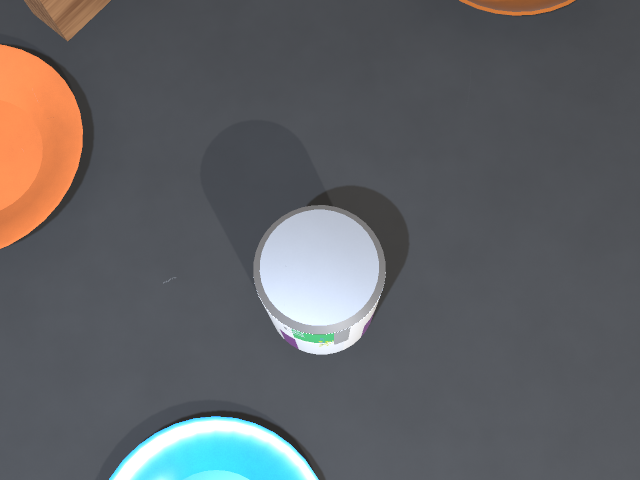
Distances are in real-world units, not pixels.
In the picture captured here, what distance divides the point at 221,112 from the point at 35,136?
141 mm

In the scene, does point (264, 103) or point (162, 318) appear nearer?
point (162, 318)

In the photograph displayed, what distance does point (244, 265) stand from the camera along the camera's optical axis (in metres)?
0.490

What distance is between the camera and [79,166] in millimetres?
513

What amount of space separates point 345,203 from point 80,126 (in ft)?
0.660

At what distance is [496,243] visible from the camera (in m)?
0.492

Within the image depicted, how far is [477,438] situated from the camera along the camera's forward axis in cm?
45.6

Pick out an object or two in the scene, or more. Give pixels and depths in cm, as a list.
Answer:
- can [320, 277]: 37.4 cm

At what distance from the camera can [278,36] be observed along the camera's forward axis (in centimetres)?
54.0

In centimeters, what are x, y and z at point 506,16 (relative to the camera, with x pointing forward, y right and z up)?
(54.2, 14.8, 17.8)

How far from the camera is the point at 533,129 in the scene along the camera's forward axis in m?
0.515

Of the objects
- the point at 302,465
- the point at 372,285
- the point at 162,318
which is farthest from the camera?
the point at 162,318

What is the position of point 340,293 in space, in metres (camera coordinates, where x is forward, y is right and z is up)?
(0.372, 0.011, -0.029)

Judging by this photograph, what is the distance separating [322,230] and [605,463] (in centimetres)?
25.1

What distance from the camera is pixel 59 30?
0.528 metres

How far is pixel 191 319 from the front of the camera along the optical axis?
18.90 inches

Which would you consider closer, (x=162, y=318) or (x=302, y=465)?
(x=302, y=465)
